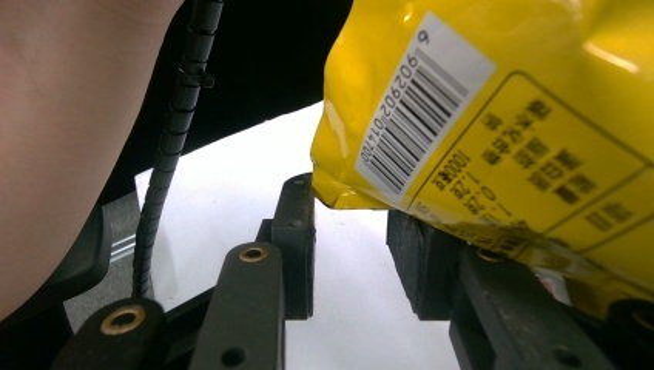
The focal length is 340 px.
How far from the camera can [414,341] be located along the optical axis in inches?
8.37

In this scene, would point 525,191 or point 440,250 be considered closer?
point 525,191

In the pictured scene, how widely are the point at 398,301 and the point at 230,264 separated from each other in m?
0.19

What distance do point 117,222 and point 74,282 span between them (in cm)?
115.7

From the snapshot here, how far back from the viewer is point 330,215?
0.956ft

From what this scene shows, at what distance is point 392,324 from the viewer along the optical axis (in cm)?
22.2

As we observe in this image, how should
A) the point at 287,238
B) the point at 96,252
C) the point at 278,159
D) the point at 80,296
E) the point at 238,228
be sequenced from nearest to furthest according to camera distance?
the point at 287,238 → the point at 96,252 → the point at 238,228 → the point at 278,159 → the point at 80,296

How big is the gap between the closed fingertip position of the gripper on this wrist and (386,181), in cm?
3.7

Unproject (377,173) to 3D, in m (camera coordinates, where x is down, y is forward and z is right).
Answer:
(-0.003, 0.077, 0.012)

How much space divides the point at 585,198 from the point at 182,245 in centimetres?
29.3

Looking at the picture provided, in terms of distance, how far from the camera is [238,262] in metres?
0.07

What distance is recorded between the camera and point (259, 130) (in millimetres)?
387

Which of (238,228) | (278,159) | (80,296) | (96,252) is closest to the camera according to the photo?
(96,252)

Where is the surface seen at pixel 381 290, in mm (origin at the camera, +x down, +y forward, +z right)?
(76, 239, 39)

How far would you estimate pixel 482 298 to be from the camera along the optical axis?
0.211ft

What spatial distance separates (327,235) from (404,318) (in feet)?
0.29

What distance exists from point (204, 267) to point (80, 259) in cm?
8.4

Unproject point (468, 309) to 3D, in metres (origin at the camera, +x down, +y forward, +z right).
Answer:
(0.028, 0.076, 0.032)

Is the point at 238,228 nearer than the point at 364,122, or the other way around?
the point at 364,122

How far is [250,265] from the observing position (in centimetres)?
7.0

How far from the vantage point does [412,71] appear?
0.198 ft

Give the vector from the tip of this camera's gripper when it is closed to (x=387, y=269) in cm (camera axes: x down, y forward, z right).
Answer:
(5.6, 13.8, 3.7)

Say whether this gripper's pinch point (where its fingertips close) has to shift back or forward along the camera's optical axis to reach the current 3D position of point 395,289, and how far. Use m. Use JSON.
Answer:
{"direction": "forward", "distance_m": 0.126}

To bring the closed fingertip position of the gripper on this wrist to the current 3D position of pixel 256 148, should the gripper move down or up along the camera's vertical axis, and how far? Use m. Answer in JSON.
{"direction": "up", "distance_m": 0.046}

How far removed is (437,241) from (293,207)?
0.122 ft

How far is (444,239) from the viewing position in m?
0.08

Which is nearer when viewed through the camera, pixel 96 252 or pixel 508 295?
pixel 508 295
